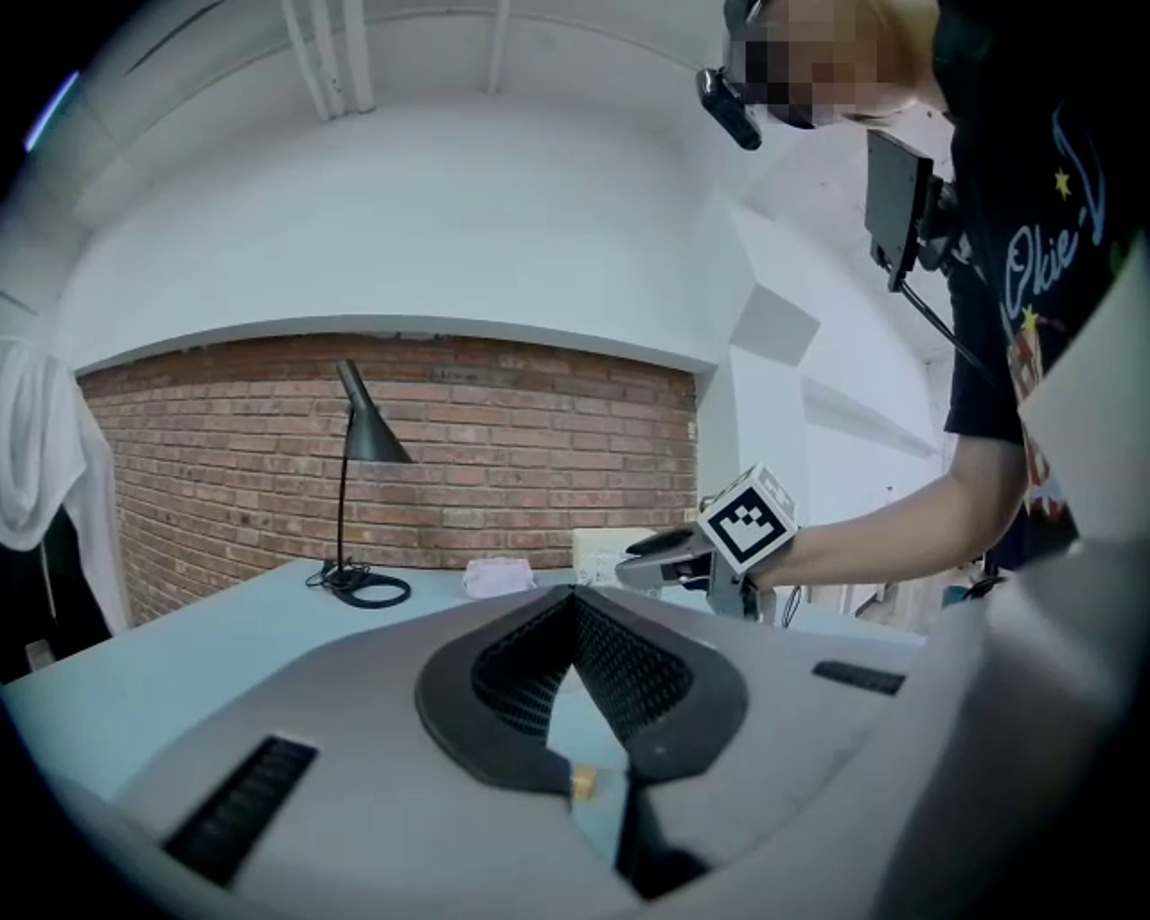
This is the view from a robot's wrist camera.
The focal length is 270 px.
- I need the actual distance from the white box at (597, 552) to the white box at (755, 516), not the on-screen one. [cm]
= 41.8
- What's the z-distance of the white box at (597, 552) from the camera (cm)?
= 57.4
